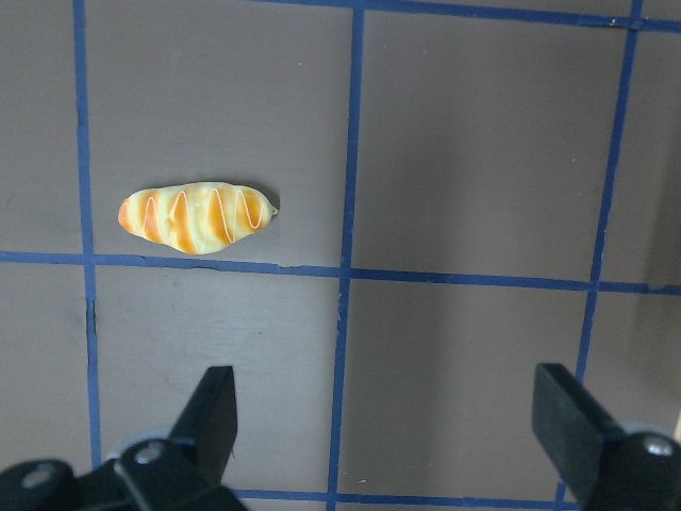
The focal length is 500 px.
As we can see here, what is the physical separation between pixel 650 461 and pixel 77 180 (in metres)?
0.481

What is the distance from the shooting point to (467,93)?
443 millimetres

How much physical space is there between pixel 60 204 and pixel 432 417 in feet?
1.346

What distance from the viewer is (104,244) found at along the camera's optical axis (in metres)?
0.462

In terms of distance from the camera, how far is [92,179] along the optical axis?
0.451 meters

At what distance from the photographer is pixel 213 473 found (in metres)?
0.115

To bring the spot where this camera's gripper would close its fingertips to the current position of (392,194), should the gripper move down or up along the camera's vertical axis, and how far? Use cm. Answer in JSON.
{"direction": "up", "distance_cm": 9.3}

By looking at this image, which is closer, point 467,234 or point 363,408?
point 467,234

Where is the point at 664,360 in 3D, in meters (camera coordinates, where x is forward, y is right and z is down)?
(0.496, 0.315, 0.107)

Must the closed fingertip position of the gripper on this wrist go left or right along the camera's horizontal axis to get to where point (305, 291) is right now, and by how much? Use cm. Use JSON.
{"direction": "left", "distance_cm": 5.3}

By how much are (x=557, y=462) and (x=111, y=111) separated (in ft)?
1.464

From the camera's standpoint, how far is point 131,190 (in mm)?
453

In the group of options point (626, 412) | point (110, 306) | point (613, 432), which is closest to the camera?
point (613, 432)

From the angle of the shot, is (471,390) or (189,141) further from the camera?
(471,390)

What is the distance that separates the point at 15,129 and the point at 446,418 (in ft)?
1.599

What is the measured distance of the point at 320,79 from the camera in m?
0.438

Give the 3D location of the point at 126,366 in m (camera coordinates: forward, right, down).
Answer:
(0.486, -0.218, 0.111)

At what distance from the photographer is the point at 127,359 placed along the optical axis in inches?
19.08

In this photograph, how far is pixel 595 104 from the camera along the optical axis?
44.7 centimetres

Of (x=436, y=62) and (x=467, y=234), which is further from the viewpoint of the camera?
(x=467, y=234)

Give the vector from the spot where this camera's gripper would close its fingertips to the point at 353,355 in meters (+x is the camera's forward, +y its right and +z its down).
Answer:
(0.329, -0.007, 0.061)

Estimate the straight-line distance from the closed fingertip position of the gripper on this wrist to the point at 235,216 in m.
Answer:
0.295

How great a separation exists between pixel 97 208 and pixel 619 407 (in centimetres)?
54.6

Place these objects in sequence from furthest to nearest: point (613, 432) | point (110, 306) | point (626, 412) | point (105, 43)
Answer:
point (626, 412) > point (110, 306) > point (105, 43) > point (613, 432)

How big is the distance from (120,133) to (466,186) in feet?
1.036

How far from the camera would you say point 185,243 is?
1.414 feet

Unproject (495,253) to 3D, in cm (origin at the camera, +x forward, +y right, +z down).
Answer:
(47.2, 13.8, 0.0)
